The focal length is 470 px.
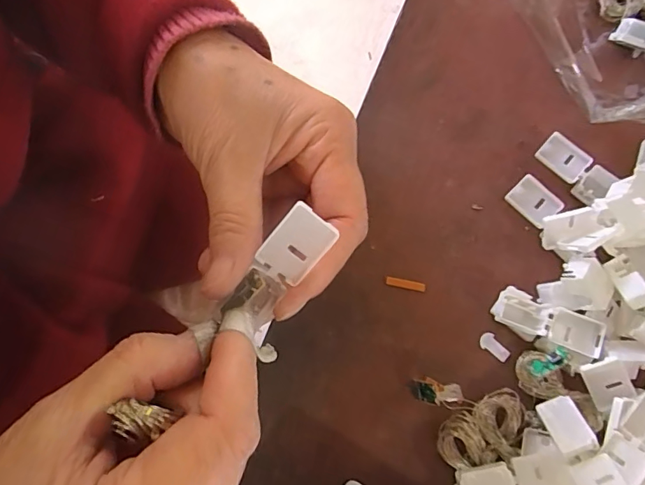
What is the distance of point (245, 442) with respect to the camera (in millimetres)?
133

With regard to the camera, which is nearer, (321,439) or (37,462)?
(37,462)

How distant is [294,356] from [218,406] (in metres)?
0.112

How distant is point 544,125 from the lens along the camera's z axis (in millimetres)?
282

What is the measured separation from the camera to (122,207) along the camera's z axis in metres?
0.341

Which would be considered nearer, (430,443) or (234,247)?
(234,247)

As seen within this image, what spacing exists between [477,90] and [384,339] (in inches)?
6.38

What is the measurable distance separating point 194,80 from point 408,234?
0.466ft

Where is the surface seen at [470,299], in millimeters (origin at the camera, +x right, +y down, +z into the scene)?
(83, 32, 261)

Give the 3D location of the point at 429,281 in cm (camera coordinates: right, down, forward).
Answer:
(6.0, 2.2, 26.1)

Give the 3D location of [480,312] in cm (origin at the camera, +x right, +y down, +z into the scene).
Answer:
(8.8, 3.9, 26.0)

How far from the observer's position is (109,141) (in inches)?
12.92

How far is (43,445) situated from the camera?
0.134 m

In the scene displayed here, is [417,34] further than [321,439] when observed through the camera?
Yes

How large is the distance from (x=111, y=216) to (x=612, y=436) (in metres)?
0.332

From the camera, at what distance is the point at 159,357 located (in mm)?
149

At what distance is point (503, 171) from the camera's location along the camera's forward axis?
0.906ft

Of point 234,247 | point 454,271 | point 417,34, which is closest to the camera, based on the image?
point 234,247

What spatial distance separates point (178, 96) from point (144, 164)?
0.173 m

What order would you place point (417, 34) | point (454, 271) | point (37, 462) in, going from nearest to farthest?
point (37, 462), point (454, 271), point (417, 34)

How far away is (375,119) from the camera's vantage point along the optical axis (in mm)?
283

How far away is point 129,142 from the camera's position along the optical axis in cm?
33.3

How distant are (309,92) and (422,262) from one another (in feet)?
0.393
